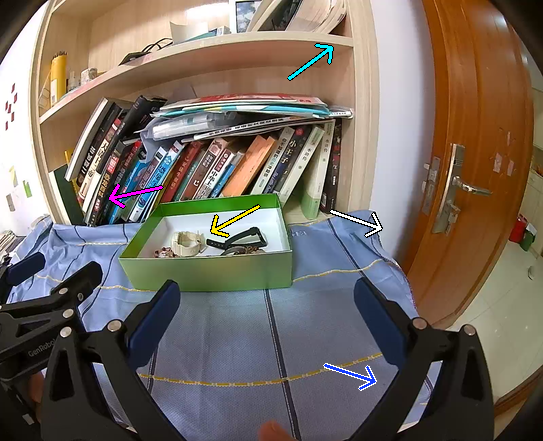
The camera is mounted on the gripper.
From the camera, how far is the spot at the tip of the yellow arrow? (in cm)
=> ~46.2 centimetres
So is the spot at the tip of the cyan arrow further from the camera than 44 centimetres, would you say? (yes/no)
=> No
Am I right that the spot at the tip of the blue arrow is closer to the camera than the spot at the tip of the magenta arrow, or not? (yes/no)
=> Yes
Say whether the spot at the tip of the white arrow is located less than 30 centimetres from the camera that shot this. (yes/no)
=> No
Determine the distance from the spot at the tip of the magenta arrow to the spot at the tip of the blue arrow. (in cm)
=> ~61.5 centimetres
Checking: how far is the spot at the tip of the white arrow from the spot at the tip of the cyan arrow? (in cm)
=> ~46.7 centimetres
